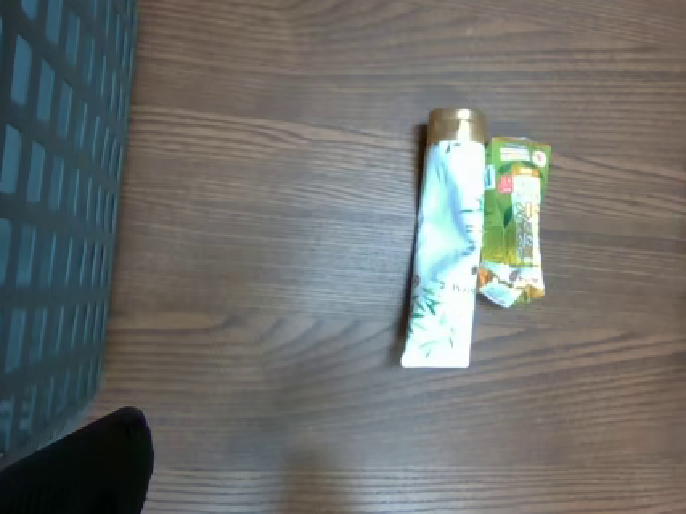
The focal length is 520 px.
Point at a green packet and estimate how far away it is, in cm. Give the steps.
Location: (516, 155)
Endpoints: (509, 306), (517, 139)
Size in the image = sqrt((517 - 509)^2 + (306 - 139)^2) = 167 px
True size ≈ 13.9 cm
Distance from the camera = focal length * true size / size in the image = 520 * 13.9 / 167 = 43.3 cm
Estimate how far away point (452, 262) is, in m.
0.415
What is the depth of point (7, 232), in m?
0.202
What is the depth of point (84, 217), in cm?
30.0
